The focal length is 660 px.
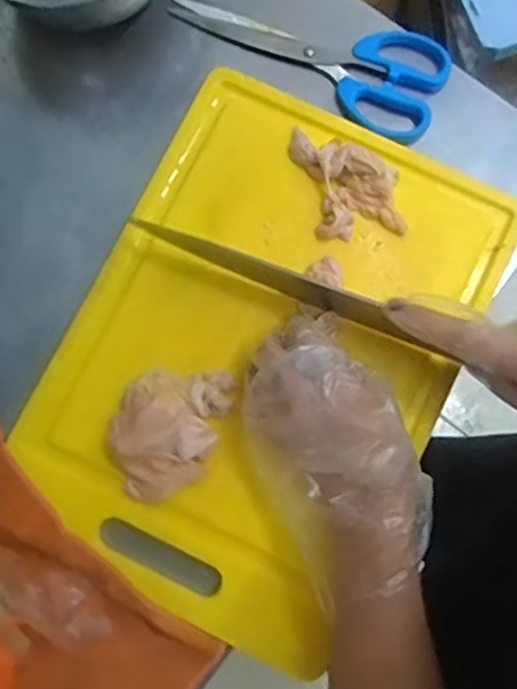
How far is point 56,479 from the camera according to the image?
1.389 feet

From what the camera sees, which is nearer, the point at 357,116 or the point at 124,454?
the point at 124,454

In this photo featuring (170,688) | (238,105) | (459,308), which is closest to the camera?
(459,308)

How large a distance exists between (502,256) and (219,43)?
0.256m

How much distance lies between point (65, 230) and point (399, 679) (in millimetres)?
355

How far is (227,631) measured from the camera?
40.5 cm

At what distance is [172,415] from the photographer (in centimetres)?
40.7

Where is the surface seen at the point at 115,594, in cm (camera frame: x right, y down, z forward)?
(-8.9, 15.6, 40.8)

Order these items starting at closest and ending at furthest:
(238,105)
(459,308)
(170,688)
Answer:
(459,308) → (170,688) → (238,105)

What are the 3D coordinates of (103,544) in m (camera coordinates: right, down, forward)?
(-0.099, 0.128, 0.419)

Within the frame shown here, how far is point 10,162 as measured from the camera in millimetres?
483

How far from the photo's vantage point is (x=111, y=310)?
0.443m

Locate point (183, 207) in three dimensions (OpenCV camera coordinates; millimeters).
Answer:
(-51, -94, 458)

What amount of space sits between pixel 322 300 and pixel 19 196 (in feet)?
0.755

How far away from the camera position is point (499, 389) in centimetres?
38.0

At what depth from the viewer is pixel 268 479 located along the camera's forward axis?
404 millimetres

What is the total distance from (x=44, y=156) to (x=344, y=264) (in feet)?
0.752

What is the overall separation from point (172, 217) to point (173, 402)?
0.131 m

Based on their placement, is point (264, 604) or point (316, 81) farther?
point (316, 81)

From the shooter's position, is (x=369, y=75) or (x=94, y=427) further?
(x=369, y=75)

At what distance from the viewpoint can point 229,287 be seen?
0.446m

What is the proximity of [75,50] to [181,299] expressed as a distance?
0.210 m

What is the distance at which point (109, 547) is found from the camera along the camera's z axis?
41.9 centimetres
